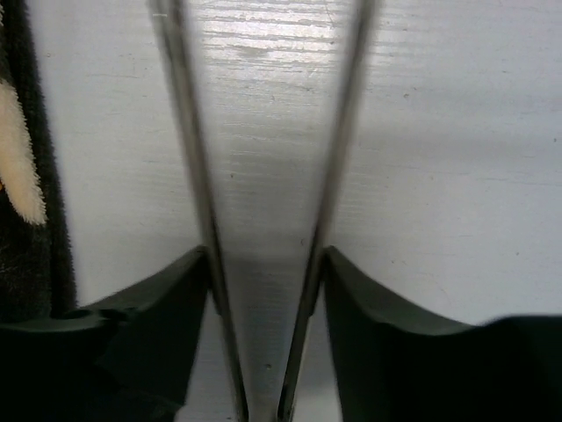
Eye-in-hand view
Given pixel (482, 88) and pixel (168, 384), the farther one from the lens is pixel (482, 88).
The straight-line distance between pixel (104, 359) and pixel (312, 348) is 11.9 cm.
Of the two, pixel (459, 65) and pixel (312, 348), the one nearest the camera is pixel (459, 65).
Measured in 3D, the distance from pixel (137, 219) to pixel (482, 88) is 15.0 cm.
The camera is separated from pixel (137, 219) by 14.6 cm.
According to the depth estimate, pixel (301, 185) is 14.3 cm from the camera.
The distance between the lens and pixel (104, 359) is 6.1 cm.
